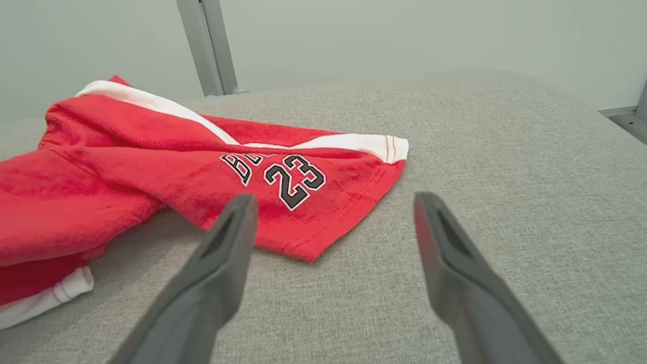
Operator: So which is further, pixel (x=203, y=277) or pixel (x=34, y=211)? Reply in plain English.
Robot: Pixel (x=34, y=211) is further.
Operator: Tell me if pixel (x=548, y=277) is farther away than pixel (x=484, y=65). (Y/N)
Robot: N
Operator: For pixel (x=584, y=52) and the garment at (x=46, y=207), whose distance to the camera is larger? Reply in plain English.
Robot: pixel (x=584, y=52)
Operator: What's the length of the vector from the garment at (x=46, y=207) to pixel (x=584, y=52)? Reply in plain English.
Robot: Looks like 954 mm.
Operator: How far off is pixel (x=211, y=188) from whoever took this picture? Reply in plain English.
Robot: Its depth is about 231 mm.
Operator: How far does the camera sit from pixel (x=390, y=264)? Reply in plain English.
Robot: It's 223 mm away.
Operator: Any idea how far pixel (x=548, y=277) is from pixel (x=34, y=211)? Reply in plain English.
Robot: I get 273 mm.
